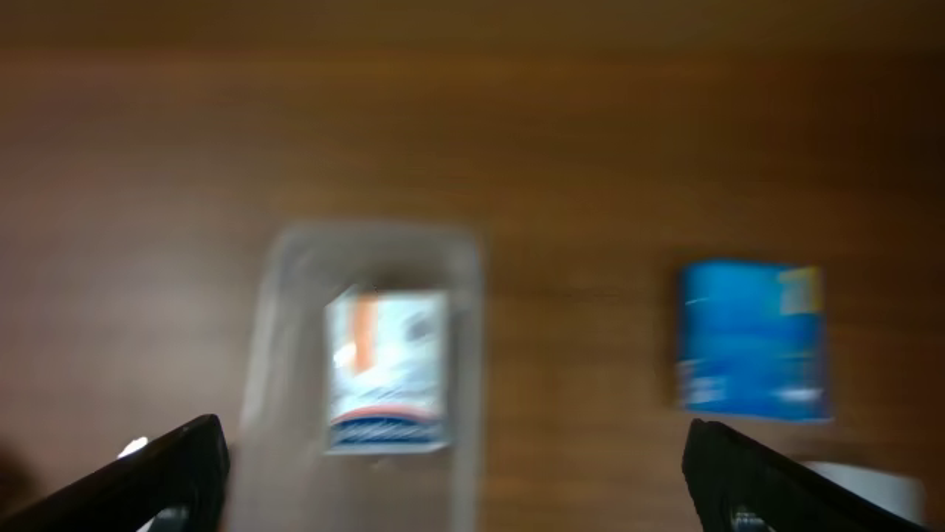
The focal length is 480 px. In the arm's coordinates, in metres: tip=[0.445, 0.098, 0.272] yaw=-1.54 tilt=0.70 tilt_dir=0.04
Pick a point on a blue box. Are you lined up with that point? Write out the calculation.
Blue box: at (753, 367)
Going straight down, the gripper lands at: (471, 408)
Gap right in the image: about 0.206 m
Gap up in the image: about 0.031 m
Image right, in the arm's axes = (cos(yaw), sin(yaw)) = (cos(-1.54), sin(-1.54)) = (0.031, -1.000)
Image up, in the arm's axes = (-sin(yaw), cos(yaw)) = (1.000, 0.031)
Move = gap right * image right + gap up * image up = 0.206 * (0.031, -1.000) + 0.031 * (1.000, 0.031) = (0.037, -0.205) m
Goal = tip + move = (0.445, 0.098) + (0.037, -0.205) = (0.482, -0.107) m
Length of the move = sqrt(0.037^2 + (-0.205)^2) = 0.208 m
Lined up (within 0.02 m)? 0.208 >= 0.02, so no
